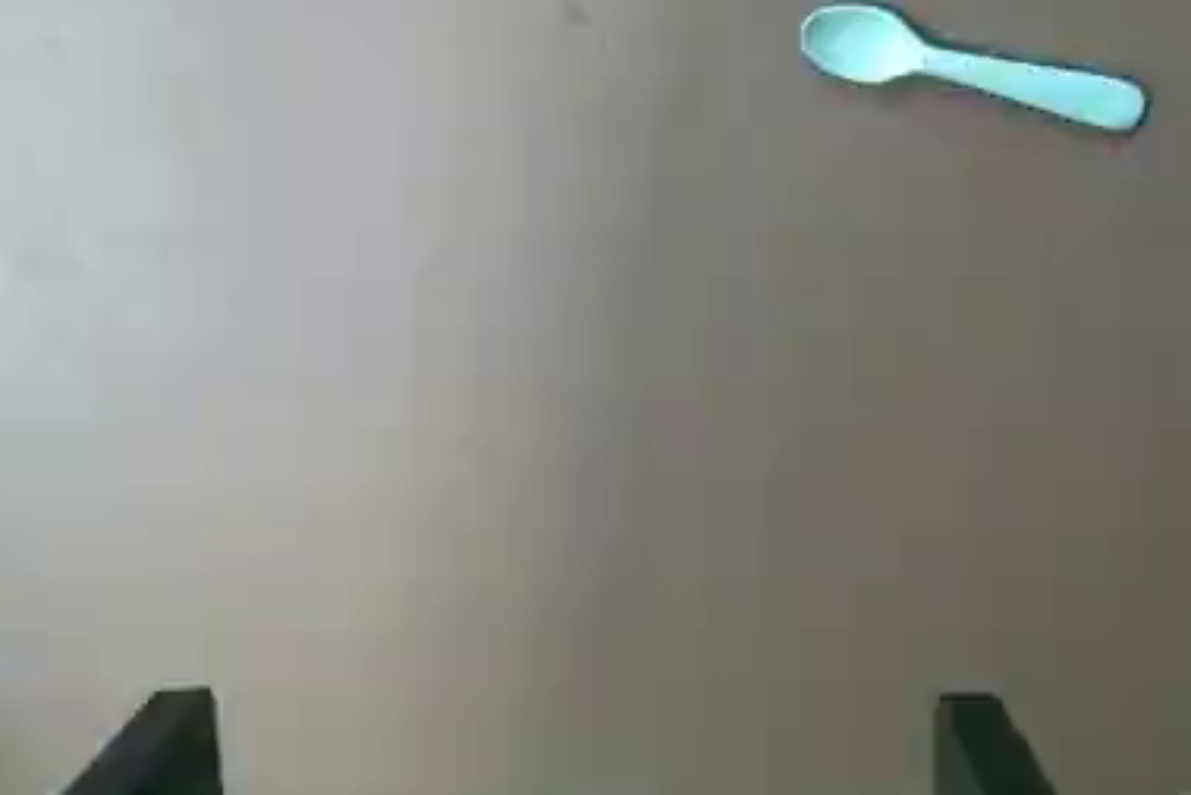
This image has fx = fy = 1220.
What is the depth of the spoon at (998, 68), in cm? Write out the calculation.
True span ≈ 15.7 cm
Endpoints: (802, 31), (1144, 97)
Span in the image = √((1144 − 802)² + (97 − 31)²) = 348 px
Distance from the camera = focal length × true span ÷ span in the image = 1220 × 15.7 ÷ 348 = 55.0 cm
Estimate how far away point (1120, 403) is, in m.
0.583
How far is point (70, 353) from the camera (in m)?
0.610
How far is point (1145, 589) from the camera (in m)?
0.606
